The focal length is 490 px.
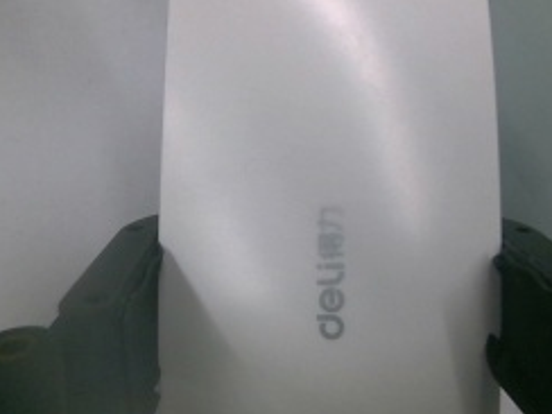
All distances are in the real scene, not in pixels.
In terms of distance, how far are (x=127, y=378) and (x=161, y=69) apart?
139 mm

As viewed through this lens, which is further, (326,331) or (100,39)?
(100,39)

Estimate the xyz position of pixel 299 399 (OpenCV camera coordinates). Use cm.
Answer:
(0.4, 3.2, 8.2)

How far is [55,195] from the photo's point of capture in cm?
15.8

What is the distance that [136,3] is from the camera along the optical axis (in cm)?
20.1

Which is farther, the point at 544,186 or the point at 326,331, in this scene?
the point at 544,186

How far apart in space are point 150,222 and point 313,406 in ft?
0.146

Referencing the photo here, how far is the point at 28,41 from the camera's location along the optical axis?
186 mm

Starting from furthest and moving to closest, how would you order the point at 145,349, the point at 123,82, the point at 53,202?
the point at 123,82
the point at 53,202
the point at 145,349

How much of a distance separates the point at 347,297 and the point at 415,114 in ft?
0.110

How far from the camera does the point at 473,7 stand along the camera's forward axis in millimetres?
86

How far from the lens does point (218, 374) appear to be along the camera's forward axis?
0.083 m

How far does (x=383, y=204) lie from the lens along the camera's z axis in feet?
0.276

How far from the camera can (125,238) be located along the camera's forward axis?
89 mm

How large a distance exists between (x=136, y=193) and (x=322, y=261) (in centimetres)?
9.5

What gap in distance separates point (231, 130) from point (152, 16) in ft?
0.444

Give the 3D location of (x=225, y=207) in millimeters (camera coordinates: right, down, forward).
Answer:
(-9, 0, 85)

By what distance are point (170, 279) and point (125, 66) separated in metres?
0.125

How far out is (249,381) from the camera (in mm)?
82

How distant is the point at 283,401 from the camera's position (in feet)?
0.268

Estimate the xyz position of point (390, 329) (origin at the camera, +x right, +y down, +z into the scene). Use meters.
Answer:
(0.019, 0.021, 0.083)

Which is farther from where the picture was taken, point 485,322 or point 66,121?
point 66,121

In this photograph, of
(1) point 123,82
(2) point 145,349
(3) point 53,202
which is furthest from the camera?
(1) point 123,82
